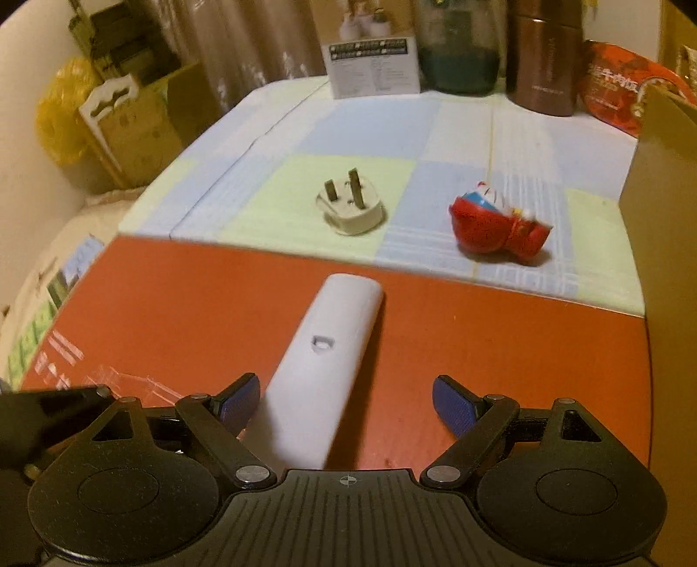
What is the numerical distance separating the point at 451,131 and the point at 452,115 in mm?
48

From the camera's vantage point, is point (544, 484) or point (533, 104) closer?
point (544, 484)

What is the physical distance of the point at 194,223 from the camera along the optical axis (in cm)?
30.4

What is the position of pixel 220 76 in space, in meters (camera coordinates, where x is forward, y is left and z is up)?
(1.299, 0.652, 1.154)

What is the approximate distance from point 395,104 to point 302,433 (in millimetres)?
425

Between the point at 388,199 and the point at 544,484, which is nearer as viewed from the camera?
the point at 544,484

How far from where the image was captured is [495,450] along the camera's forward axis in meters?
0.070

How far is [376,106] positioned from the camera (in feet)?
1.274

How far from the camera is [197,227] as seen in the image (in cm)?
29.7

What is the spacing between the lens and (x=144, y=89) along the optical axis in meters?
0.815

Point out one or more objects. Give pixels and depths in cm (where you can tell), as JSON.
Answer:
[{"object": "yellow bag", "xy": [61, 118]}, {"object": "open cardboard box", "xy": [662, 227]}, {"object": "white plug adapter", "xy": [351, 210], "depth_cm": 23.8}]

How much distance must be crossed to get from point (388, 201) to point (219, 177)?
0.214m

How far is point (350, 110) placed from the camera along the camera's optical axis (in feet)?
1.286

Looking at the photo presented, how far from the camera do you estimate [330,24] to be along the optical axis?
0.323m

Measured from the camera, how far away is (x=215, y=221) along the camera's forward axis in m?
0.297

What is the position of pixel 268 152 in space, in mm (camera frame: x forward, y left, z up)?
(358, 95, 180)

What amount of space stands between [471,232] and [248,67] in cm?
161.1

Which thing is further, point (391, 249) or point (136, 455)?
point (391, 249)
